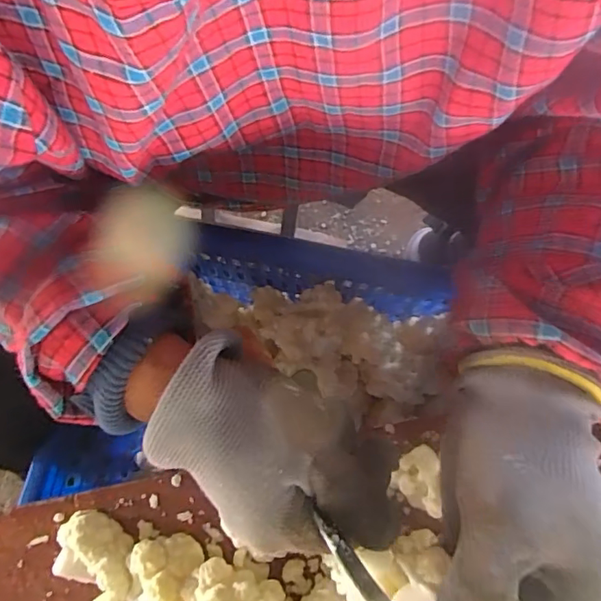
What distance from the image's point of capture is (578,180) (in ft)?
0.835

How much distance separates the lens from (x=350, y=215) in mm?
800

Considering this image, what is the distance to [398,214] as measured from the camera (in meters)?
0.799

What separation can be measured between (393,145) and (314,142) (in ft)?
0.148

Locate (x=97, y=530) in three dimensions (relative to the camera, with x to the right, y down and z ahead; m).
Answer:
(-0.121, 0.136, 0.309)

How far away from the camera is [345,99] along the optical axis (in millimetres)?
246

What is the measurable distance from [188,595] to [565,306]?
0.801ft

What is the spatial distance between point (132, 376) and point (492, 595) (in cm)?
16.4

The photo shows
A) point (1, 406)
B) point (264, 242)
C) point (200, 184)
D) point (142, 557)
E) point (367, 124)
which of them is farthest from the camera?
point (264, 242)

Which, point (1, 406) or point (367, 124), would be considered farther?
point (1, 406)

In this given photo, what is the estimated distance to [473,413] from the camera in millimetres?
229

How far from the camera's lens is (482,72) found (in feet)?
0.693

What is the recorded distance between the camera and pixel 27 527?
331 millimetres

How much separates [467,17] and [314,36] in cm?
6.1

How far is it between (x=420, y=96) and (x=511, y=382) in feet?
0.444

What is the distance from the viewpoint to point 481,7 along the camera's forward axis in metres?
0.199

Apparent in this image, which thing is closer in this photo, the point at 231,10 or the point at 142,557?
the point at 231,10

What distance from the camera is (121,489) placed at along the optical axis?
0.342m

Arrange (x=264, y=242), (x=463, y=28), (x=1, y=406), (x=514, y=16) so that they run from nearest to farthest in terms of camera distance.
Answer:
(x=514, y=16)
(x=463, y=28)
(x=1, y=406)
(x=264, y=242)

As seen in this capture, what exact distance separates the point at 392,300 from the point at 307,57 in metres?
0.344

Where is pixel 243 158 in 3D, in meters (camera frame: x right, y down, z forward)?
(-0.035, -0.087, 0.316)

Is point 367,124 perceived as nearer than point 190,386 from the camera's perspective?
No

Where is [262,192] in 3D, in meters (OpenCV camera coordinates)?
(-0.025, -0.071, 0.341)
